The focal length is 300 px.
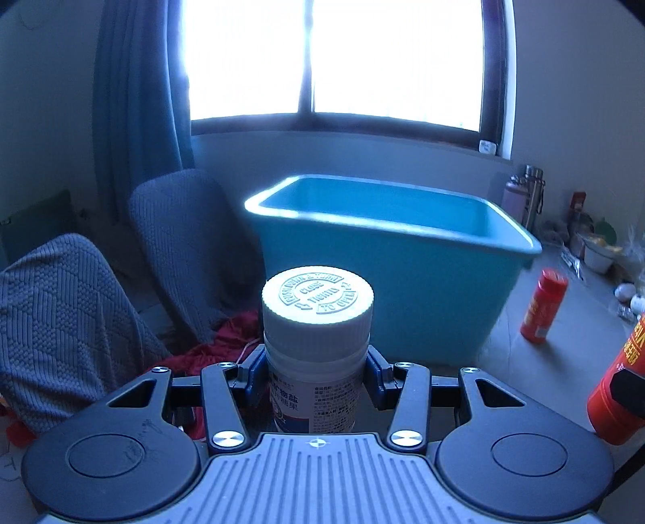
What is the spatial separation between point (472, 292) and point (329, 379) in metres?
0.24

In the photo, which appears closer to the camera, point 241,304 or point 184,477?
point 184,477

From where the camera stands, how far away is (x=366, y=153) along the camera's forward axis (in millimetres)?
938

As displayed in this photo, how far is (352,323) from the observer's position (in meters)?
0.10

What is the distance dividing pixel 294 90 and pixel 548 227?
1.06 m

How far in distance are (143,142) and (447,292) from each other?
3.413 ft

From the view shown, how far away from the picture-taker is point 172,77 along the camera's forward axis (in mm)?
786

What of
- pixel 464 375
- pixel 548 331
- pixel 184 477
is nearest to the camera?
pixel 184 477

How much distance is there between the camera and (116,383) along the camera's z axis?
563 mm

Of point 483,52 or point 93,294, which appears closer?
point 93,294

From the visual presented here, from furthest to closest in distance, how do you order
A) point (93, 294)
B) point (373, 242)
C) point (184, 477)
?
1. point (93, 294)
2. point (373, 242)
3. point (184, 477)

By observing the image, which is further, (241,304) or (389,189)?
(241,304)

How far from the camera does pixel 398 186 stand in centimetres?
44.2

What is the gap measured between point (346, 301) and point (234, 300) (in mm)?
912

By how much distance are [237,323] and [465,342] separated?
648 mm

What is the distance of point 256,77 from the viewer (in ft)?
3.27

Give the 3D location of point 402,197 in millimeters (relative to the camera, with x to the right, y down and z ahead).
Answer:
(129, -124, 447)

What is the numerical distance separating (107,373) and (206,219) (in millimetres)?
555

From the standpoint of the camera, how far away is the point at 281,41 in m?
0.91

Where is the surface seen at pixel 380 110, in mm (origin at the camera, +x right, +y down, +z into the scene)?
(232, -635, 1012)

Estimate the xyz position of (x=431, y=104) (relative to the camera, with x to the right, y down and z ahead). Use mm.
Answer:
(427, -662, 966)

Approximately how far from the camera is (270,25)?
869mm

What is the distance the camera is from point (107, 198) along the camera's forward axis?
0.92 m
